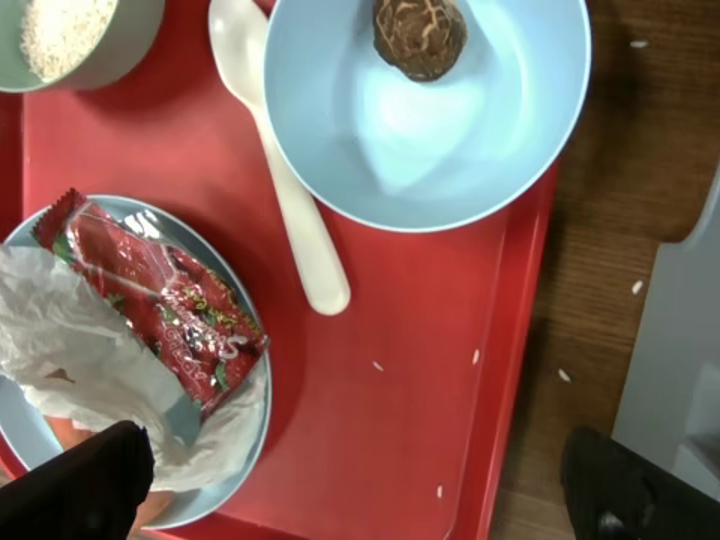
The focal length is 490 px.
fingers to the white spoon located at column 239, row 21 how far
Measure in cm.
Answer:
20.6 cm away.
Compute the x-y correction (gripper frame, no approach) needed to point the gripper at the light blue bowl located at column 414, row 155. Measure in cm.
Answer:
Move 2.8 cm right and 2.6 cm up.
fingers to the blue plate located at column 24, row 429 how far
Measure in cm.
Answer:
28.1 cm away.
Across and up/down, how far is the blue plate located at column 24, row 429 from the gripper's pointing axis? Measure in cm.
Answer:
In the gripper's frame, pointing the fingers straight at the blue plate located at column 24, row 429 calls for a shift of 19.6 cm left and 13.6 cm down.
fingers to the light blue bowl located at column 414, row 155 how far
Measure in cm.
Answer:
15.8 cm away.
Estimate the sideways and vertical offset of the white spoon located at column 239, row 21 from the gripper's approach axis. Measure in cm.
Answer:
Move the gripper 5.4 cm left and 8.2 cm up.
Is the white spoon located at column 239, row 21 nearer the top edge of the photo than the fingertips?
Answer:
Yes.
